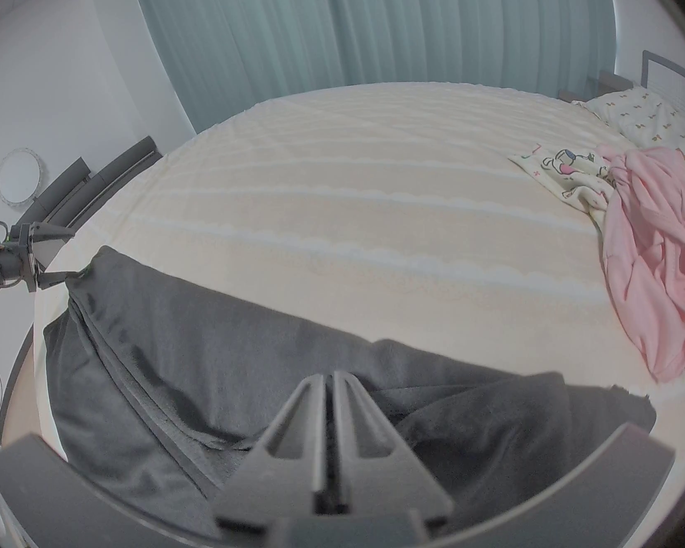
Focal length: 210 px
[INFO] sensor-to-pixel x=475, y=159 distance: 0.225m
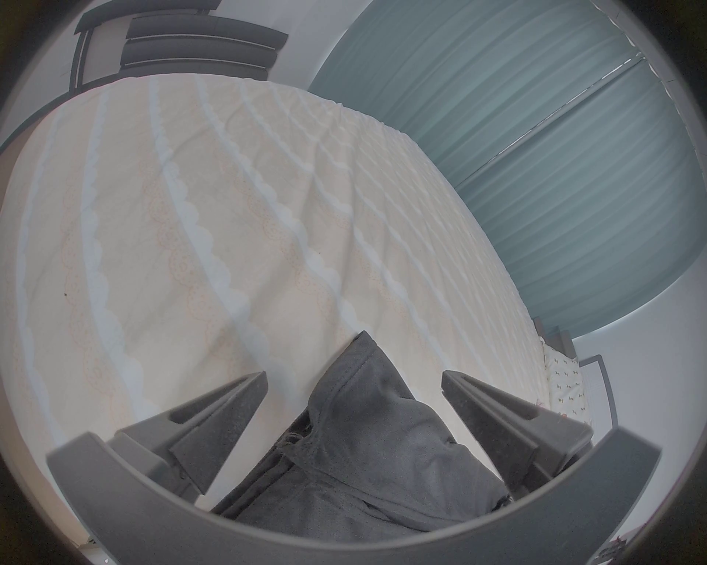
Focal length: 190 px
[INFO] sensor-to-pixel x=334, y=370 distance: 0.123m
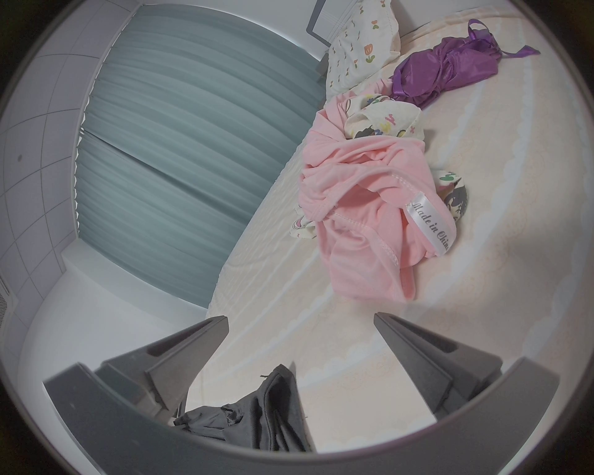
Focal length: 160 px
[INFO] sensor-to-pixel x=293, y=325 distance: 0.210m
